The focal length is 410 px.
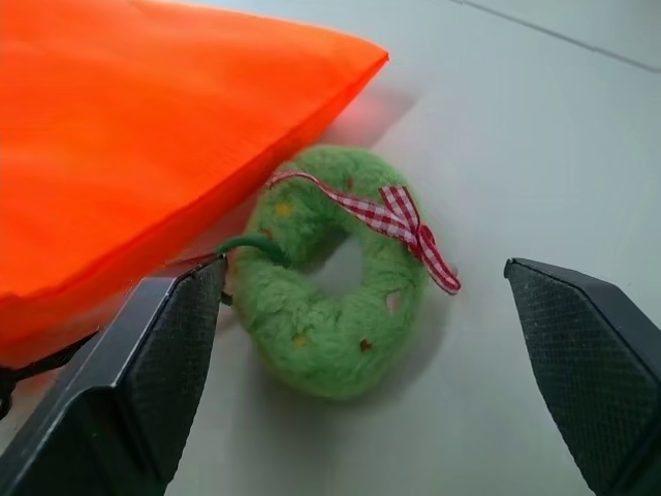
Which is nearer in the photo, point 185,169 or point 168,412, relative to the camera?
point 168,412

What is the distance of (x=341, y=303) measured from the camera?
0.369 feet

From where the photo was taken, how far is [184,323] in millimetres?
74

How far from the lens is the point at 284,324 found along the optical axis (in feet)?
0.346

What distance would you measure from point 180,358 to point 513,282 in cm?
7.8

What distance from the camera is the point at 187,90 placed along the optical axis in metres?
0.148

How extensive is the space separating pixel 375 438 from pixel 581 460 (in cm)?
5.3

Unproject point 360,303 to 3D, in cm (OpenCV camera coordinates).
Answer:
(0.9, 1.5, 10.8)

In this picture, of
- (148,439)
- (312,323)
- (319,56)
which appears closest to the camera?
(148,439)

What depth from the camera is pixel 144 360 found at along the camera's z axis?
2.39 inches

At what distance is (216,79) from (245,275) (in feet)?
0.263

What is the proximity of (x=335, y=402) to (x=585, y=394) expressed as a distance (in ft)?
0.218

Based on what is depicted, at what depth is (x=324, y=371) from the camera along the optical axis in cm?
10.2

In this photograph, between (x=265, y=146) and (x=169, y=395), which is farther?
(x=265, y=146)

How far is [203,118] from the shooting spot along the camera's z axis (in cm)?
14.1

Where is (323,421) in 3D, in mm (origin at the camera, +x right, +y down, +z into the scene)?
(-1, 49, 115)

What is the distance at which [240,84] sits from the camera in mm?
149

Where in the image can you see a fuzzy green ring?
(331, 309)
